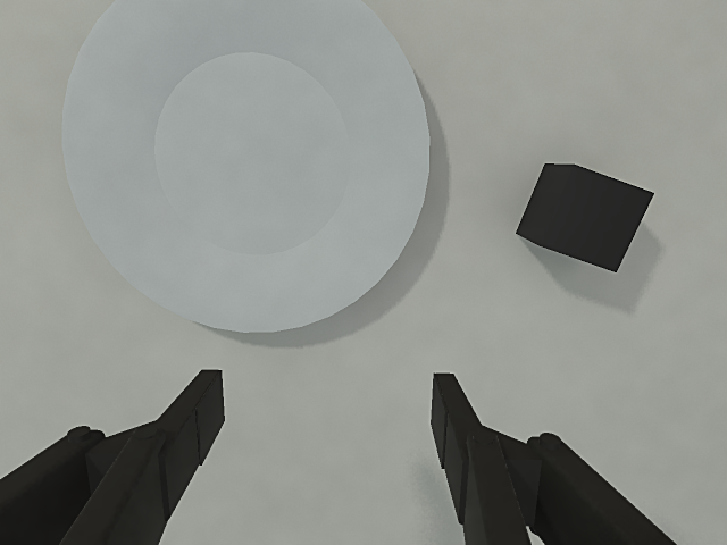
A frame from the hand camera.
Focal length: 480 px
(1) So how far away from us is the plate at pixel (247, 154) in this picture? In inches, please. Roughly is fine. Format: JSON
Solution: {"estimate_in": 9}
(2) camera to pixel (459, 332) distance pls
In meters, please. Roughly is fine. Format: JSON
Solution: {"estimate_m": 0.26}
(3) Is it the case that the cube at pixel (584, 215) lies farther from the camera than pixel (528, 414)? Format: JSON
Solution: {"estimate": false}
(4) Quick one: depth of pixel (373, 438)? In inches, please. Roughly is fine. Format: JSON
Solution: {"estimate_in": 11}
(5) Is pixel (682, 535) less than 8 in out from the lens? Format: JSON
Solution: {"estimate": false}
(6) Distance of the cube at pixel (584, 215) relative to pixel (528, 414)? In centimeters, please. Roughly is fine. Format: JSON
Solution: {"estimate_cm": 12}
